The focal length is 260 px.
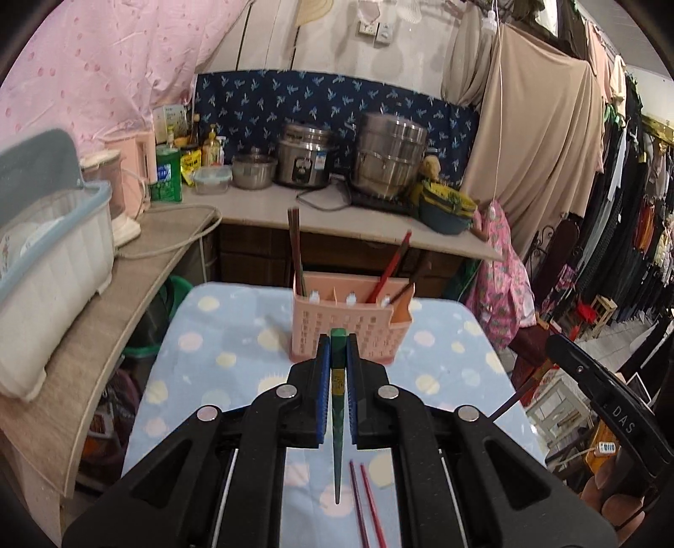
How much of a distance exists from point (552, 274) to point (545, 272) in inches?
1.90

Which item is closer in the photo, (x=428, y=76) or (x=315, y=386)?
(x=315, y=386)

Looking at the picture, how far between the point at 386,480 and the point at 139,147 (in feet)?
3.00

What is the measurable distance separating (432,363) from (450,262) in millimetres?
670

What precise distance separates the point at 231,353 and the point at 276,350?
80 mm

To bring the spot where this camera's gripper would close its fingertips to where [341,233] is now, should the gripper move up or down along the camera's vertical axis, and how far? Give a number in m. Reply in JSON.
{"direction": "up", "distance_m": 0.157}

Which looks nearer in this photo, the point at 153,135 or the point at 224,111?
the point at 153,135

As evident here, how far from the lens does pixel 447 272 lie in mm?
1058

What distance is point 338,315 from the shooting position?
0.35 meters

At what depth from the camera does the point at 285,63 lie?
3.184 feet

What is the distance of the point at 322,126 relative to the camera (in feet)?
3.63

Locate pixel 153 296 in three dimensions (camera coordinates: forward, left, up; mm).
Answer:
(397, 347, -44)

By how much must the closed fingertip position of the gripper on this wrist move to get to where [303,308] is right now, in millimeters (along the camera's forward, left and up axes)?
(220, 46, -13)

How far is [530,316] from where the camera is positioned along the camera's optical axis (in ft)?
3.36

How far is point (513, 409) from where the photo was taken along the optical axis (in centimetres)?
37.3

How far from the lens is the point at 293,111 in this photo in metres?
1.05

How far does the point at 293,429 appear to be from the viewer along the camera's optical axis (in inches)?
2.62

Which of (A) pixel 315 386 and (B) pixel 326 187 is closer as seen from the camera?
(A) pixel 315 386

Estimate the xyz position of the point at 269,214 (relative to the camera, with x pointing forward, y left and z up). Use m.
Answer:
(0.787, 0.216, 0.187)

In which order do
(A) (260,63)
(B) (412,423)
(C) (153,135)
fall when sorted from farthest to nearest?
(A) (260,63) → (C) (153,135) → (B) (412,423)

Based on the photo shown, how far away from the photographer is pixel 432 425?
62 millimetres

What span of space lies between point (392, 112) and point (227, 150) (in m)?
0.86

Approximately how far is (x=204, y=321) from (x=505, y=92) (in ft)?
5.02

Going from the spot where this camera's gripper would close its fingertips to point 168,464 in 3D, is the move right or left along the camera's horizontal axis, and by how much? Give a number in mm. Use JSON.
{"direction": "left", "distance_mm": 46}

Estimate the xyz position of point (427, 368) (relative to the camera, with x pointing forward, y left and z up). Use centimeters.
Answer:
(44.8, -17.0, -17.9)

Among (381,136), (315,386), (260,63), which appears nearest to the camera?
(315,386)

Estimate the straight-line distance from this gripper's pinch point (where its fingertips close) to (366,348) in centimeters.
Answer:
29.2
